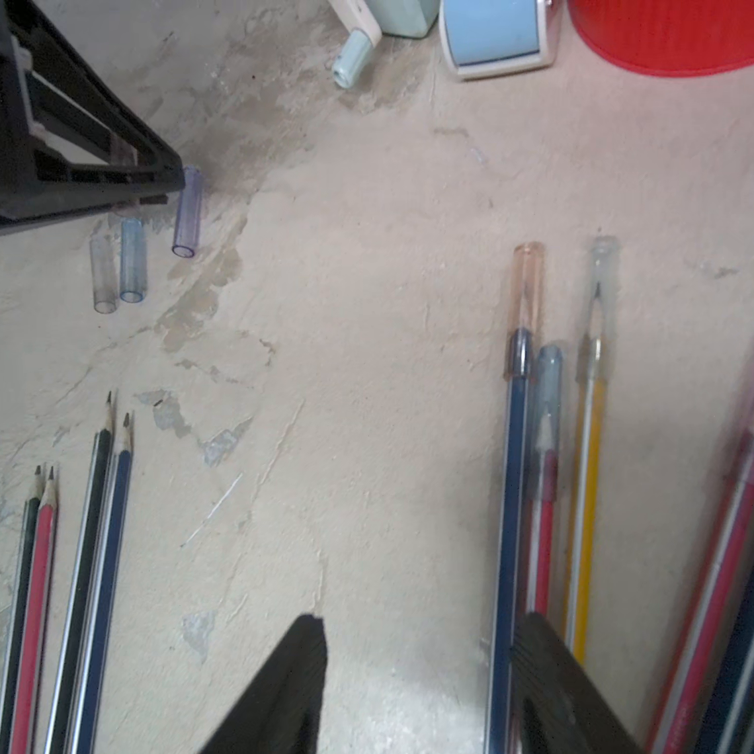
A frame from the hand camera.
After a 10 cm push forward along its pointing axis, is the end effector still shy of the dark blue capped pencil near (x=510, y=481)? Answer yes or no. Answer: no
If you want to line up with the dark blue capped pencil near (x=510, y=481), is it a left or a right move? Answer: From what I can see, right.
